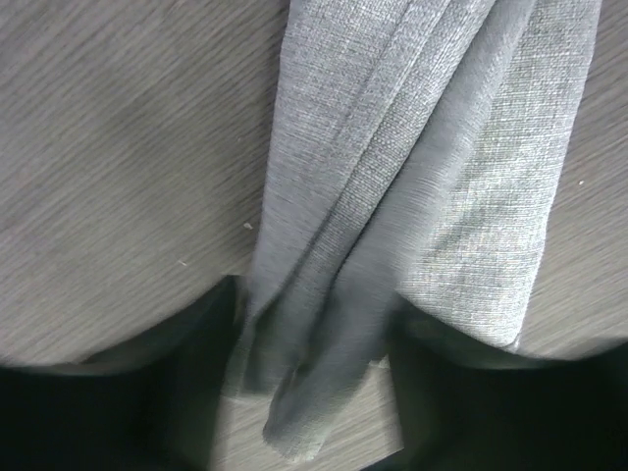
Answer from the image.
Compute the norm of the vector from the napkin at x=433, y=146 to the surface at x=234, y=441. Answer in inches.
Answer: 7.7 inches
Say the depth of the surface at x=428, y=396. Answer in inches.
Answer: 3.1 inches
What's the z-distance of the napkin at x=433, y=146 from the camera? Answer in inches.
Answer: 5.0 inches
